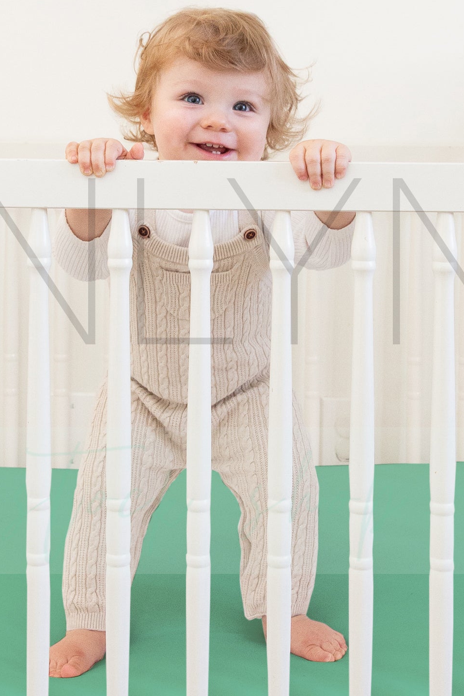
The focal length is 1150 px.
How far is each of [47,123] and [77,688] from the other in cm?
99

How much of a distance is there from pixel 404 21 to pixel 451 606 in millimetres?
1090

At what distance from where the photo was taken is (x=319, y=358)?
5.25 feet

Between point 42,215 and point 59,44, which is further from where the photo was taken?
point 59,44

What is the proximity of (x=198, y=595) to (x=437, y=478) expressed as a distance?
7.9 inches

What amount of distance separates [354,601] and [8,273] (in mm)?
915

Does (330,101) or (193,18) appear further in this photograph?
(330,101)

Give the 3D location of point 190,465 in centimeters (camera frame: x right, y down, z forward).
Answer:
(-3, 9, 86)

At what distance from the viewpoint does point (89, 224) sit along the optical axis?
0.98 m

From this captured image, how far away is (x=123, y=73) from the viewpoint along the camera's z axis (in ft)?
5.61

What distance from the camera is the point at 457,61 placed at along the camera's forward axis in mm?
1723

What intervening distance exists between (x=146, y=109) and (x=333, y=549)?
0.49 metres

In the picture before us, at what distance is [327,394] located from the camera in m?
1.62

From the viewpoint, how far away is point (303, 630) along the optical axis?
1.05 m

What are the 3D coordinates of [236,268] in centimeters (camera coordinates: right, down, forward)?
(0, -7, 107)

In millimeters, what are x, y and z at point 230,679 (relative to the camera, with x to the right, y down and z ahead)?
(-2, 280, 966)

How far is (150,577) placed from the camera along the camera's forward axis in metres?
1.13

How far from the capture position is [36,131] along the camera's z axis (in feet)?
5.61

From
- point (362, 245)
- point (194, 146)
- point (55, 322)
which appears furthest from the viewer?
point (55, 322)

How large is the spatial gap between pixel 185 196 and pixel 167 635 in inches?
16.5

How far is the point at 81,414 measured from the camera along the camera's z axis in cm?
133

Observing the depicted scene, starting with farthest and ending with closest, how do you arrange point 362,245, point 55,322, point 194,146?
point 55,322, point 194,146, point 362,245

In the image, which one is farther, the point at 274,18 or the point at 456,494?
the point at 274,18
